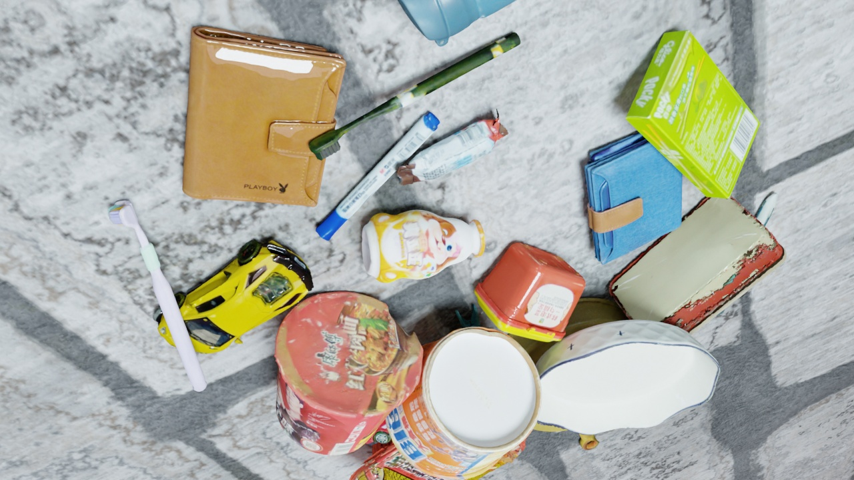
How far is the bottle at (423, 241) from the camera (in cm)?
55.6
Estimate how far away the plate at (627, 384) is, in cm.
67.5
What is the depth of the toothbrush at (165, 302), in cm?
51.4
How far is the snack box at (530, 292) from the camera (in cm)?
63.1
